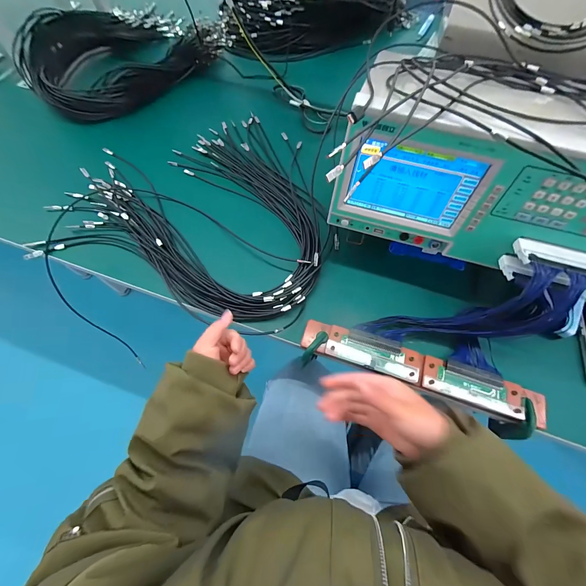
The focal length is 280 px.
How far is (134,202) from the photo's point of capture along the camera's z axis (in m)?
0.554

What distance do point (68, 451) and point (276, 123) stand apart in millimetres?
1925

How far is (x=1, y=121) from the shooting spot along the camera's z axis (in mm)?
797

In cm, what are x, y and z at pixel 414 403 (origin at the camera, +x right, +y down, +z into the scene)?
(13.4, 12.1, 30.4)

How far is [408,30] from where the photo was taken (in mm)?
843

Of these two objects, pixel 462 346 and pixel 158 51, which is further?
pixel 158 51

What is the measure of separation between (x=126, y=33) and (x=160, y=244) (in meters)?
0.711

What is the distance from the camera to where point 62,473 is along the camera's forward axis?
1.454m

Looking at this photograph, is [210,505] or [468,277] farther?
[468,277]

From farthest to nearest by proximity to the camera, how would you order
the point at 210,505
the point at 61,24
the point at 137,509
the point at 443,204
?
the point at 61,24
the point at 443,204
the point at 210,505
the point at 137,509

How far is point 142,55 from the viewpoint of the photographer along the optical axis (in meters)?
0.798

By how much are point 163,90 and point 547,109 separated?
2.671 feet

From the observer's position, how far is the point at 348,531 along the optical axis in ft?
0.754

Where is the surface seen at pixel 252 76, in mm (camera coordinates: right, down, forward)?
(-108, -580, 743)

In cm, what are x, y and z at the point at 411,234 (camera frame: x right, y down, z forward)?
(17.9, -8.8, 42.0)

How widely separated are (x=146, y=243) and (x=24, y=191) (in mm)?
792

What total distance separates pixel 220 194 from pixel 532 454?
171.2cm

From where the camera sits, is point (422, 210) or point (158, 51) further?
point (158, 51)

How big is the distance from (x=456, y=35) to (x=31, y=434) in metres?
2.112

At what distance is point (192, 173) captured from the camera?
1.951 feet

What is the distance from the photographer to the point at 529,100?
408mm

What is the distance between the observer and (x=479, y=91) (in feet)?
1.364

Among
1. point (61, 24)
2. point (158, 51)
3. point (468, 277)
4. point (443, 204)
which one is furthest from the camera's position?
point (158, 51)
